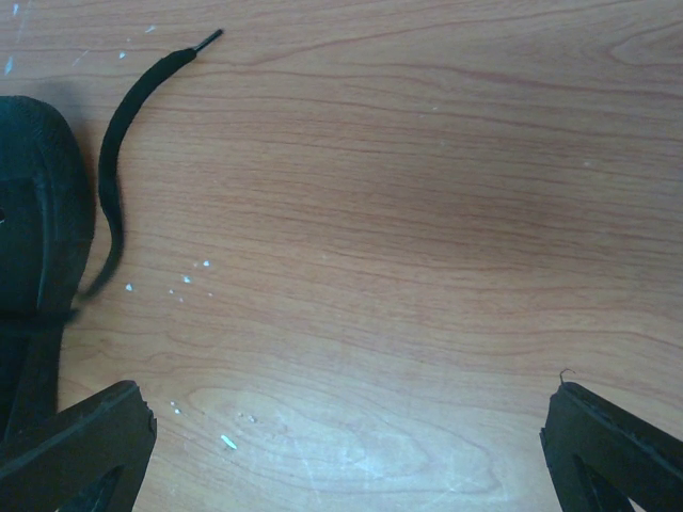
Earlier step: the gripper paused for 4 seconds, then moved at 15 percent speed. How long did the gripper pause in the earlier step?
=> It paused for 4 seconds.
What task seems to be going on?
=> Possibly handling or threading a shoelace
In this image, is the spot at [156, 415] over 7 inches away from the camera? Format: JSON
=> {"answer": true}
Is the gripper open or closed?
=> The gripper is open, with its two fingers wide apart.
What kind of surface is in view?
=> It is a brown surface with a wood-grain pattern.
